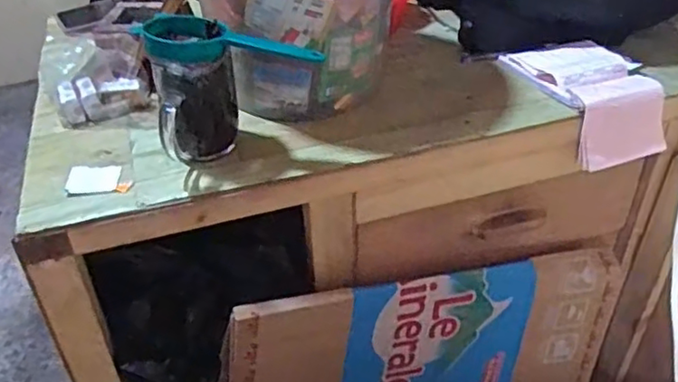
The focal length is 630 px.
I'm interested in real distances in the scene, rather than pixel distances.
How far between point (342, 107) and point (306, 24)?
0.130m

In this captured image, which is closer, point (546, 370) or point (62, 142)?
point (62, 142)

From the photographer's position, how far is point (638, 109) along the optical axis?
71.4 cm

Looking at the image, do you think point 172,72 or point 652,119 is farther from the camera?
point 652,119

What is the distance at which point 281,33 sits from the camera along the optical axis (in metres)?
0.645

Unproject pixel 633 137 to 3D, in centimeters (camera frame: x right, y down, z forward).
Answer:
(34.5, -6.4, 72.7)

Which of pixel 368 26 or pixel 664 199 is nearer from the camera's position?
pixel 368 26

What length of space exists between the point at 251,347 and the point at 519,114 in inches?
15.88

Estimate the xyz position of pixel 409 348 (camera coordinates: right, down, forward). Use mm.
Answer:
(89, 196, 804)

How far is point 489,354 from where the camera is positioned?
2.837 ft

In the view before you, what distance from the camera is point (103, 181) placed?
2.143 feet

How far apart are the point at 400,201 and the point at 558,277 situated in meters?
0.249

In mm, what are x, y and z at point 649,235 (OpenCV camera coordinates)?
(443, 63, 895)

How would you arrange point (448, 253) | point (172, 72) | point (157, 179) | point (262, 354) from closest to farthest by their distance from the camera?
point (172, 72) < point (157, 179) < point (262, 354) < point (448, 253)

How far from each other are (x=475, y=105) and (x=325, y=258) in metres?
0.262

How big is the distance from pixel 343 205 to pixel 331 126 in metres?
0.097

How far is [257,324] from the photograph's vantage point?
0.693m

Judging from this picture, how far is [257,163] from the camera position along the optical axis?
0.674 m

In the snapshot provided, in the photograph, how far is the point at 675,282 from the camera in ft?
2.587

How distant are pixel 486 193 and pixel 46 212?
1.606 ft

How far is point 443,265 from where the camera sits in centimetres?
83.5

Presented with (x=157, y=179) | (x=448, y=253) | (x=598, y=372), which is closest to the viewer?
(x=157, y=179)

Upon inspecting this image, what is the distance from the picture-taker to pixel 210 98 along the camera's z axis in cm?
64.0
